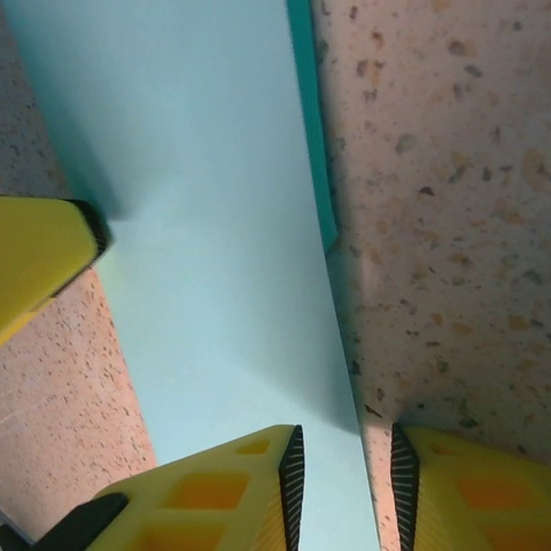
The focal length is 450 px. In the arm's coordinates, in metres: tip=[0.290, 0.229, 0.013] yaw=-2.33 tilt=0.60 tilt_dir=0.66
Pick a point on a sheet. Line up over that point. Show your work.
Sheet: at (191, 172)
Spot straight below the gripper: (364, 429)
Error right in the image ≈ -0.045 m
Error up in the image ≈ 0.052 m
Image right, in the arm's axes = (cos(yaw), sin(yaw)) = (cos(-2.33), sin(-2.33)) = (-0.688, -0.725)
Image up, in the arm's axes = (-sin(yaw), cos(yaw)) = (0.725, -0.688)
Move = error right * image right + error up * image up = -0.045 * (-0.688, -0.725) + 0.052 * (0.725, -0.688) = (0.069, -0.003) m
Target = tip + move = (0.290, 0.229) + (0.069, -0.003) = (0.359, 0.226) m
Length of the move = sqrt(0.069^2 + (-0.003)^2) = 0.069 m
Lined up already (within 0.02 m)? 0.069 >= 0.02, so no
